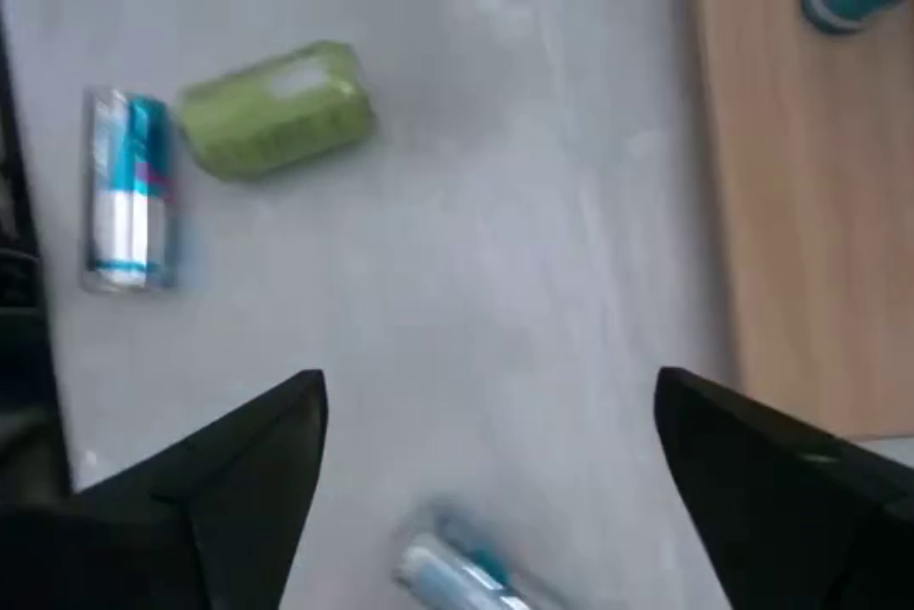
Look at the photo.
What about the silver-and-blue can near [131, 214], within 800 mm of the jaw tips? Reply YES or NO. Answer: YES
